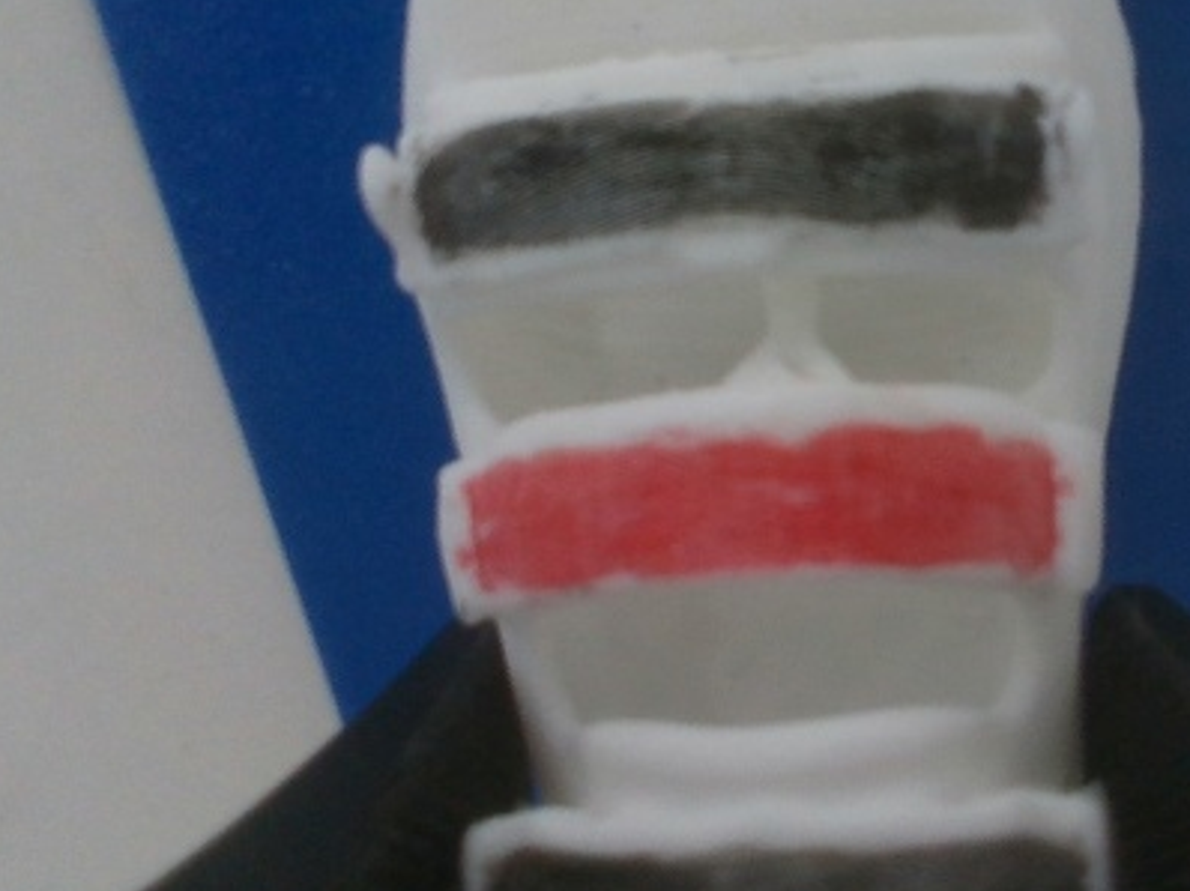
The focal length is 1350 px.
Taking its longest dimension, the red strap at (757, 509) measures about 4 cm.
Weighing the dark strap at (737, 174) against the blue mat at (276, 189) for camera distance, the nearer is the dark strap.
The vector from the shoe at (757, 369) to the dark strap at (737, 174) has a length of 1 cm.
